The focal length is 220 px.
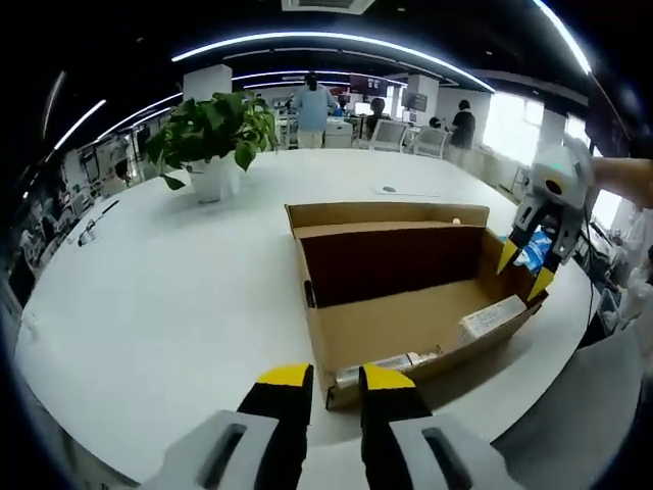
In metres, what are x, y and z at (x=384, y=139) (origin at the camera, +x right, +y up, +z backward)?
(0.559, 1.498, -2.191)

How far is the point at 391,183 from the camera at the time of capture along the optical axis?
0.630 metres

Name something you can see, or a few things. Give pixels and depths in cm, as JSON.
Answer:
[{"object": "potted plant", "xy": [214, 138], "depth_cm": 35.0}, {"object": "shoe box", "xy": [408, 327], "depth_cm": 24.6}, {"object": "smooth white table", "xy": [173, 296], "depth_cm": 25.6}]

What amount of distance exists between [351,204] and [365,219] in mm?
39

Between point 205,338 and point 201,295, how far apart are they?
0.075 meters

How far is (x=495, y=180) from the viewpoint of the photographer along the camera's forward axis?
3.385 meters

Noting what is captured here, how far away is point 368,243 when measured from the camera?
0.805 ft

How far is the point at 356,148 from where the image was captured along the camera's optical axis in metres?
2.600

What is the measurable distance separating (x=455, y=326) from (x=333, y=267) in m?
0.179

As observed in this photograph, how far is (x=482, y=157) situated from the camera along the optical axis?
3.297 m

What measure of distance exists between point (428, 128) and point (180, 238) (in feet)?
10.701

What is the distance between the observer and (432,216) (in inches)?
16.51

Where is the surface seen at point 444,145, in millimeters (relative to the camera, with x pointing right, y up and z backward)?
(1688, 1892, -2691)

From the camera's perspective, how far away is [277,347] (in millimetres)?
221

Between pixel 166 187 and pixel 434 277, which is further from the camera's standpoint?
pixel 166 187

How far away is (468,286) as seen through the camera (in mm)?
303

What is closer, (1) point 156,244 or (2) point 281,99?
(1) point 156,244
